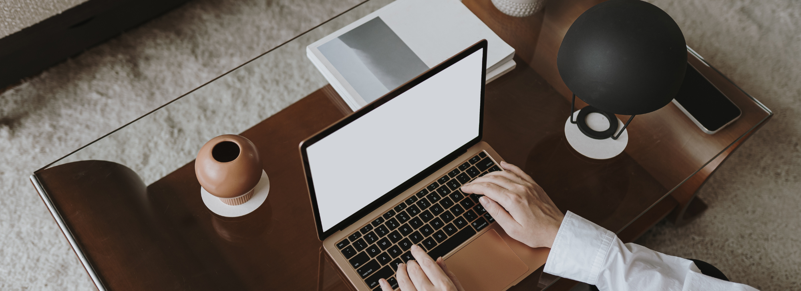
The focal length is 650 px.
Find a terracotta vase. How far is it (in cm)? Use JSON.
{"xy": [229, 168], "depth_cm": 84.7}
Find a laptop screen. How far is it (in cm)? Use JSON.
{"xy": [395, 140], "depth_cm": 85.4}
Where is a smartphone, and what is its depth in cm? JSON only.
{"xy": [705, 103], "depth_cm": 103.7}
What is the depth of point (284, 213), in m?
0.93
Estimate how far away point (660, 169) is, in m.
0.99
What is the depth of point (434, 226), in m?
0.89
